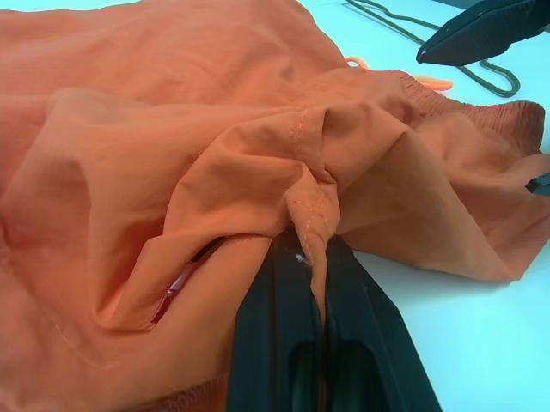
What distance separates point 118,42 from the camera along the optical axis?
175 mm

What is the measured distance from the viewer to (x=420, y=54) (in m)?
0.159

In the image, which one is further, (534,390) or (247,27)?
(247,27)

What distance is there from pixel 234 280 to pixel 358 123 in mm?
50

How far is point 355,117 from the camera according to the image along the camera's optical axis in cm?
8.6

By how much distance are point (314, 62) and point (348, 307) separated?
0.571ft

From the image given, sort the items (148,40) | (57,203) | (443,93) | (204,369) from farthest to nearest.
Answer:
1. (443,93)
2. (148,40)
3. (57,203)
4. (204,369)

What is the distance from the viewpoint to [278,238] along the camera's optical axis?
0.086 metres

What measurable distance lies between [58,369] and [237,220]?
0.203 feet

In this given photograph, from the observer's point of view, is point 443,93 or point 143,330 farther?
point 443,93

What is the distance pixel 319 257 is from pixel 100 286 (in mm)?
63

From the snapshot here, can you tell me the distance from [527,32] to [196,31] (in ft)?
0.528

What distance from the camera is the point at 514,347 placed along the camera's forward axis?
0.127 meters

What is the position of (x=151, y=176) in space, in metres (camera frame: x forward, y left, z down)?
(0.092, 0.033, -0.009)

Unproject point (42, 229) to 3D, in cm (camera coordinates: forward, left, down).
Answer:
(10.3, 7.1, 0.6)

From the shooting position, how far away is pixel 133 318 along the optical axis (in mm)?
89

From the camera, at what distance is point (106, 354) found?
88 mm

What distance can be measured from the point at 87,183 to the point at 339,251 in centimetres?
6.8

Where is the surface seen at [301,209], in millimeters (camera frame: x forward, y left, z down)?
(83, -7, 0)

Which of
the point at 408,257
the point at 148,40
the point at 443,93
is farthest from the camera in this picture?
the point at 443,93

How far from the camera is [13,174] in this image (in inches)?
4.13

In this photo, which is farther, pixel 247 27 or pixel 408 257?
pixel 247 27

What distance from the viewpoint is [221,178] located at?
90 millimetres
